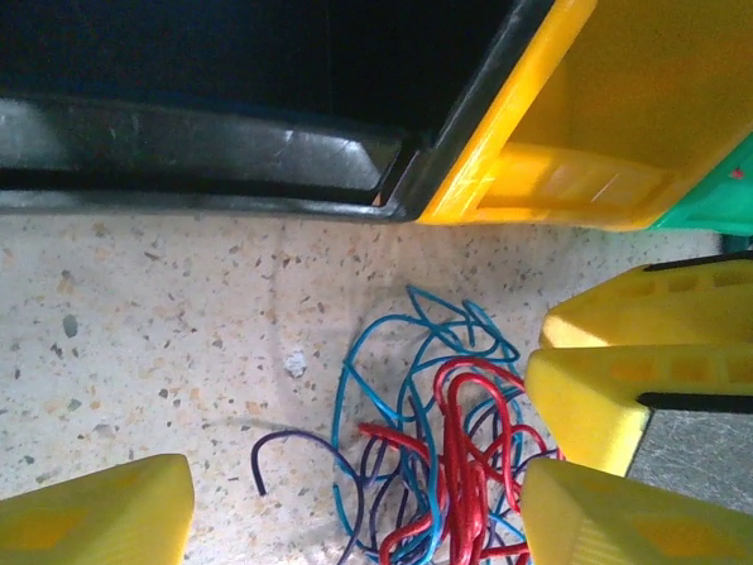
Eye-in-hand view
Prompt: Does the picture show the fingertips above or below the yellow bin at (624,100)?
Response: The fingertips appear below the yellow bin at (624,100) in the picture.

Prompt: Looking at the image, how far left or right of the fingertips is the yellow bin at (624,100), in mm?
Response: 107 mm to the right, approximately.

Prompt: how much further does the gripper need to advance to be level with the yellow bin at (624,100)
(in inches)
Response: Approx. 5.8 in.

